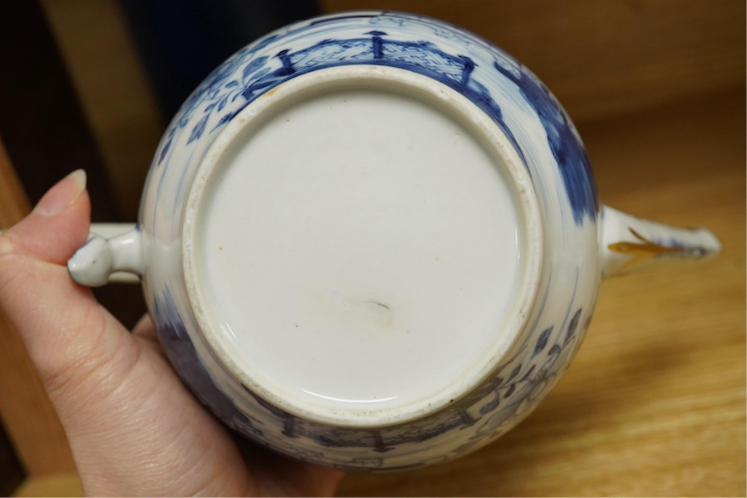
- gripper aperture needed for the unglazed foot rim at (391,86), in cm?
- 9.3 cm
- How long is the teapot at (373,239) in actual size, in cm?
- 17.0 cm
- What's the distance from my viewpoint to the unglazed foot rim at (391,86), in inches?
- 10.7 in
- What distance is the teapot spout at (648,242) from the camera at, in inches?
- 12.2 in
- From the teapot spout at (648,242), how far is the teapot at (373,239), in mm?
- 89 mm
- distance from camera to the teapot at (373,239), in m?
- 0.272 m
